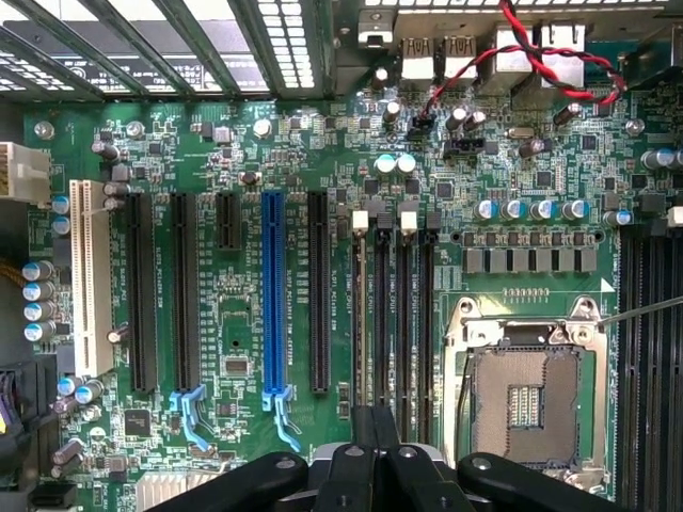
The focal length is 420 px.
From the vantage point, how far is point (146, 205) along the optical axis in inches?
7.47

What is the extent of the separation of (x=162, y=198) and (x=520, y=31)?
0.162 meters

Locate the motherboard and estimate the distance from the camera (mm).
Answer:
[244,138], 193 mm

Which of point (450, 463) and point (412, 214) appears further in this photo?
point (450, 463)

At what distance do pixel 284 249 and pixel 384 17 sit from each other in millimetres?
103

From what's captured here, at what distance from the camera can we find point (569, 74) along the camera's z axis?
16.2 cm

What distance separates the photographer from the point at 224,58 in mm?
191

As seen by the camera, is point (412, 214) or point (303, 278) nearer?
point (412, 214)

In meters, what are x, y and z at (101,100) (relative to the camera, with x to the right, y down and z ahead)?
(-0.110, -0.074, 0.191)

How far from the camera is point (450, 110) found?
19.2 cm

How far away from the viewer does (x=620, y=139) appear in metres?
0.192

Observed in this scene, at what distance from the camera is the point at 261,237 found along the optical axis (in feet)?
0.616

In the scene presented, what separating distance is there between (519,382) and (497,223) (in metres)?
0.075

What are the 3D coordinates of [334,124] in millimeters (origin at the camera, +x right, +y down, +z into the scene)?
(-3, -63, 193)

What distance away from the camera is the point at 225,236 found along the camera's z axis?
18.6 centimetres

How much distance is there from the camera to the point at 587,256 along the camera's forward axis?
0.617 feet

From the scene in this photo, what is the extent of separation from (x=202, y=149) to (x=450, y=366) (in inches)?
6.02
